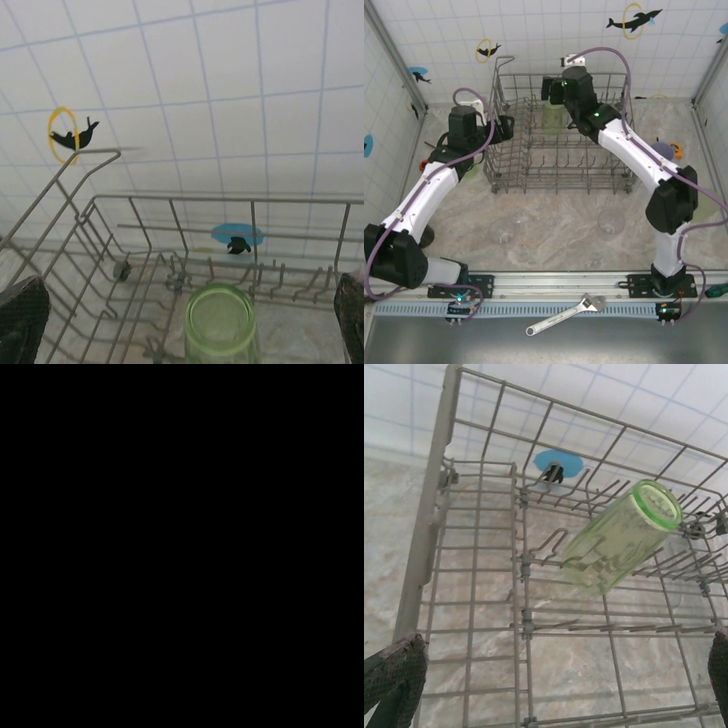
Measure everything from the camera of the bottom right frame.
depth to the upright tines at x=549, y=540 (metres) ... 0.44
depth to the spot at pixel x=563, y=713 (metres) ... 0.33
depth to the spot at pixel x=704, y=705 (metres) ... 0.38
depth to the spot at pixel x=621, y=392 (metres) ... 0.42
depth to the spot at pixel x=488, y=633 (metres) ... 0.35
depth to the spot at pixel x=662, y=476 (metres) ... 0.55
